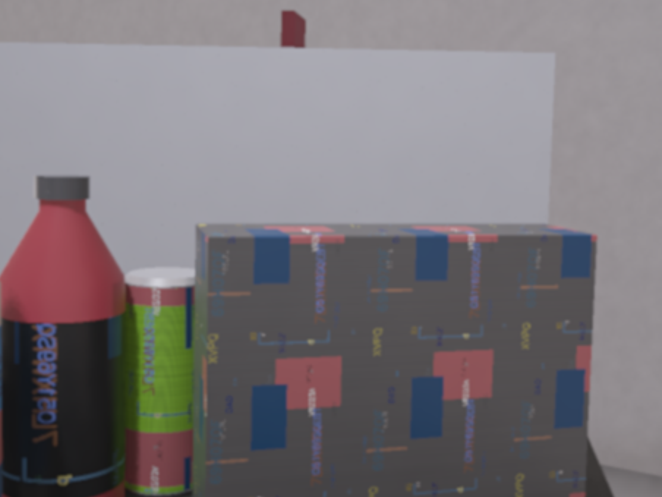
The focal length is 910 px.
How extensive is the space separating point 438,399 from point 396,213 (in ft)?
2.235

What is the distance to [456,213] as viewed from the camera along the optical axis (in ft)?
3.829

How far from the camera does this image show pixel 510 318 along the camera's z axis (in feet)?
1.687

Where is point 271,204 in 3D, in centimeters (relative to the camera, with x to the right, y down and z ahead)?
(-7.7, -5.7, 119.9)

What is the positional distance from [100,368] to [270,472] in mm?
113

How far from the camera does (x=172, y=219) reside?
1220mm

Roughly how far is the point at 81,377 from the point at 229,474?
3.94 inches

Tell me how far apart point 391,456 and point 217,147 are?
2.488ft

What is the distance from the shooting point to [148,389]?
0.550 metres

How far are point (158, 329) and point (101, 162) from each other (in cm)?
72.7

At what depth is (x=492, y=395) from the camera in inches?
20.37

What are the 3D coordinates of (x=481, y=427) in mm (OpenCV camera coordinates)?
(85, 101, 518)

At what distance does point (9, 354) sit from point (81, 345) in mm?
40

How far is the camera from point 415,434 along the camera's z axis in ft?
1.669

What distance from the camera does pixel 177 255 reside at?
1225mm

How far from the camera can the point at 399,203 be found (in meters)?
1.176

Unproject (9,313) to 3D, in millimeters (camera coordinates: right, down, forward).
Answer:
(-175, 35, 510)

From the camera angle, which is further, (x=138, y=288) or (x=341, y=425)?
(x=138, y=288)

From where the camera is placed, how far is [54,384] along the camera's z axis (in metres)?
0.509
